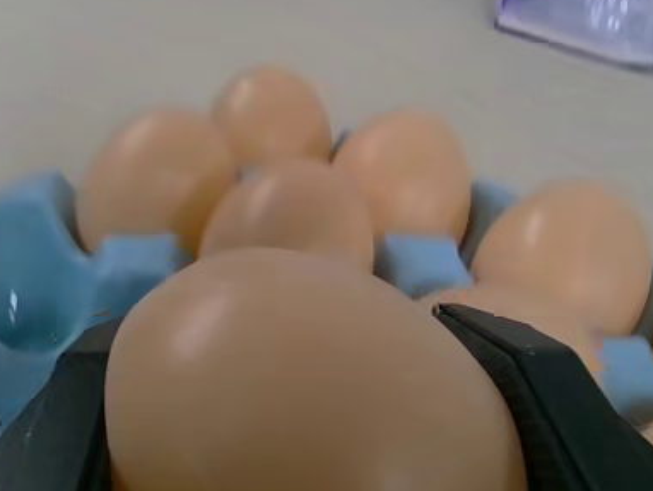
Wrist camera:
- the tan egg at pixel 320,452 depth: 0.061 m
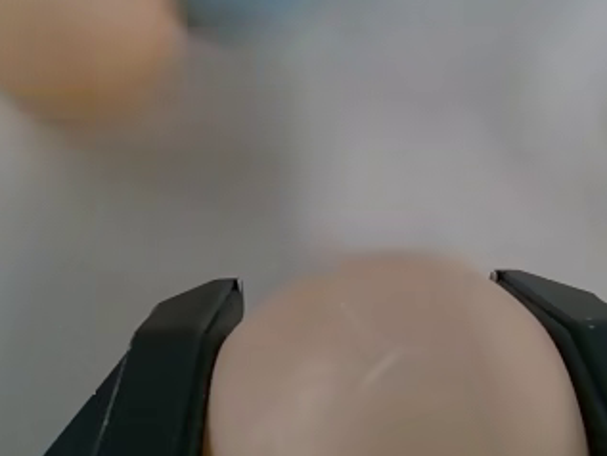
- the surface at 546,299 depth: 0.081 m
